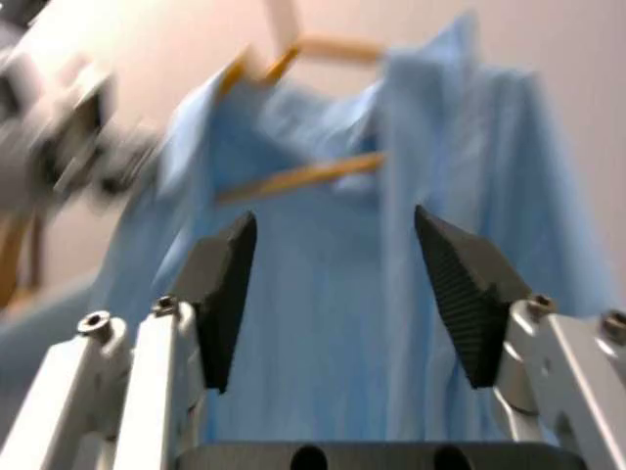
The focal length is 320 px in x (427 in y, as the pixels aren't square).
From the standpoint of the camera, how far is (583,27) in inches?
19.83

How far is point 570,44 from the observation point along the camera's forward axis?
513mm

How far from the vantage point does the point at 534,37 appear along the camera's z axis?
1.781ft

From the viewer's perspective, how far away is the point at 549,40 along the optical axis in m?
0.530

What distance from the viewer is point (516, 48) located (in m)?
0.558

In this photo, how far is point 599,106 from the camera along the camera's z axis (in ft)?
1.613

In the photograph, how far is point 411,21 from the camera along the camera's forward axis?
67.6cm

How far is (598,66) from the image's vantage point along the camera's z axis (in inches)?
19.40

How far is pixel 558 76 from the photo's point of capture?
1.713 feet
